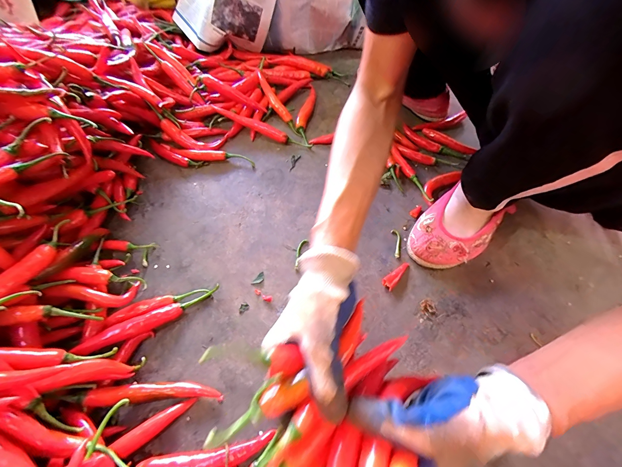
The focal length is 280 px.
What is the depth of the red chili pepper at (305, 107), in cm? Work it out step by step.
Edges: (315, 90), (296, 130)
Real size ≈ 9.2 cm
Size in the image = sqrt((315 - 296)^2 + (130 - 90)^2) = 44 px
Depth = focal length * real size / size in the image = 280 * 9.2 / 44 = 58.5 cm
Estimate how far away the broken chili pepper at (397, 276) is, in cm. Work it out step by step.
Edges: (407, 262), (385, 288)
Real size ≈ 4.8 cm
Size in the image = sqrt((407 - 385)^2 + (288 - 262)^2) = 34 px
Depth = focal length * real size / size in the image = 280 * 4.8 / 34 = 39.5 cm
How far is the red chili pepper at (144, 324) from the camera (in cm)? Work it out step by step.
Edges: (70, 352), (217, 284)
Real size ≈ 19.8 cm
Size in the image = sqrt((217 - 70)^2 + (352 - 284)^2) = 162 px
Depth = focal length * real size / size in the image = 280 * 19.8 / 162 = 34.2 cm
